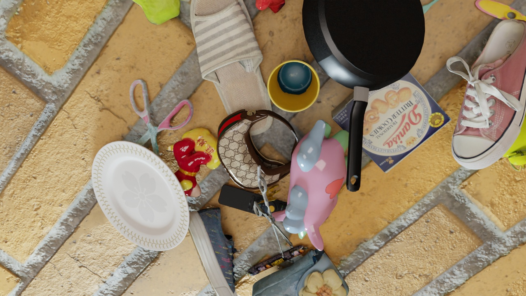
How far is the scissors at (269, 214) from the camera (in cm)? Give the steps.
Edges: (257, 167), (290, 248)
True size across the view ≈ 15.7 cm
Size in pixels = √((290 − 257)² + (248 − 167)²) = 87 px
Focal length ≈ 380 px
Depth = focal length × true size / size in pixels = 380 × 15.7 / 87 = 68.6 cm
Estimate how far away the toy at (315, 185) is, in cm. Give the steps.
Edges: (327, 123), (293, 233)
True size across the view ≈ 19.9 cm
Size in pixels = √((327 − 293)² + (233 − 123)²) = 115 px
Depth = focal length × true size / size in pixels = 380 × 19.9 / 115 = 65.8 cm
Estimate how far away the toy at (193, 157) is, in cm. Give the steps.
Edges: (175, 174), (216, 139)
True size across the view ≈ 10.4 cm
Size in pixels = √((216 − 175)² + (174 − 139)²) = 54 px
Depth = focal length × true size / size in pixels = 380 × 10.4 / 54 = 73.2 cm
